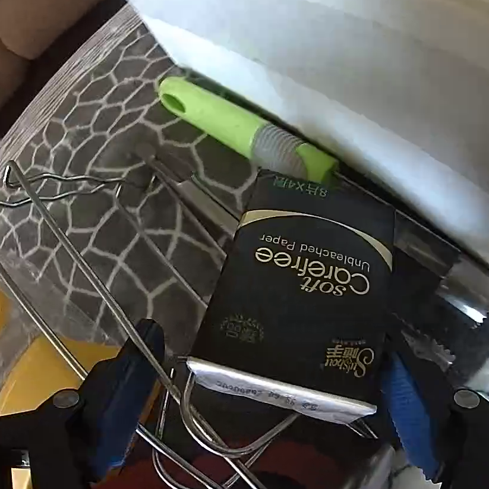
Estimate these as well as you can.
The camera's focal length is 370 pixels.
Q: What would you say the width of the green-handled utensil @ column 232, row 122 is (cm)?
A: 2.0 centimeters
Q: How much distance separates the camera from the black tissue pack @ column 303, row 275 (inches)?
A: 4.3 inches
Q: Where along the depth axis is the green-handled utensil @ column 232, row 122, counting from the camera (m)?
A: 0.163 meters
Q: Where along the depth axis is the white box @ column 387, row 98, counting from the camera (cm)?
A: 7.6 centimeters
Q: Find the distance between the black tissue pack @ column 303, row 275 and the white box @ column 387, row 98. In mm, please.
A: 56 millimeters
